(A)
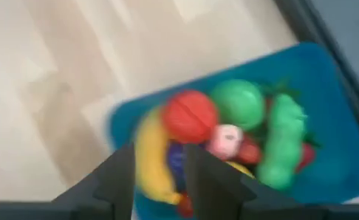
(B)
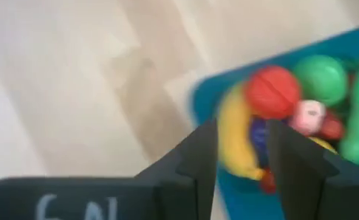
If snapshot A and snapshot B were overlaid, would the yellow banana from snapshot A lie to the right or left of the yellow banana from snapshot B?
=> Left.
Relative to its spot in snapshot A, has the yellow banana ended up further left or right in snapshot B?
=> Right.
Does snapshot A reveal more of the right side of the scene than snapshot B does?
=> Yes.
